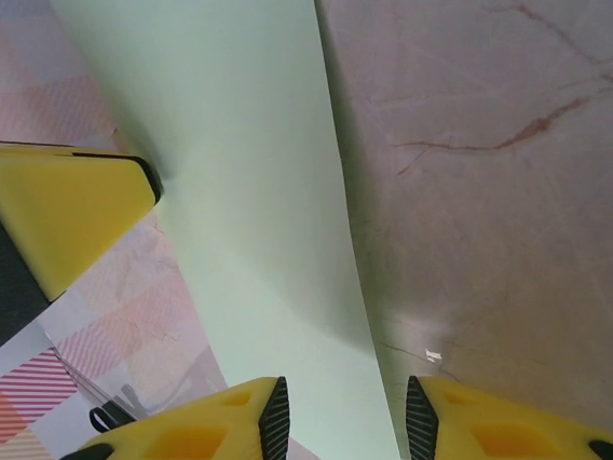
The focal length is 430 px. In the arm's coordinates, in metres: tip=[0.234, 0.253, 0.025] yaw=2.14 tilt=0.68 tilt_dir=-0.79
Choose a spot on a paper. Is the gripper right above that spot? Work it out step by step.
Paper: pixel (207, 66)
Going straight down, the gripper lands at: (387, 352)
Gap right in the image ≈ -0.050 m
Gap up in the image ≈ 0.061 m
Image right, in the arm's axes = (cos(yaw), sin(yaw)) = (cos(2.14), sin(2.14)) = (-0.539, 0.842)
Image up, in the arm's axes = (-sin(yaw), cos(yaw)) = (-0.842, -0.539)
Move = gap right × image right + gap up × image up = -0.050 × (-0.539, 0.842) + 0.061 × (-0.842, -0.539) = (-0.024, -0.075) m
New position = tip + move = (0.234, 0.253) + (-0.024, -0.075) = (0.210, 0.178) m
Length of the move = √((-0.024)² + (-0.075)²) = 0.079 m
Lined up (within 0.02 m)? 0.079 ≥ 0.02, so no
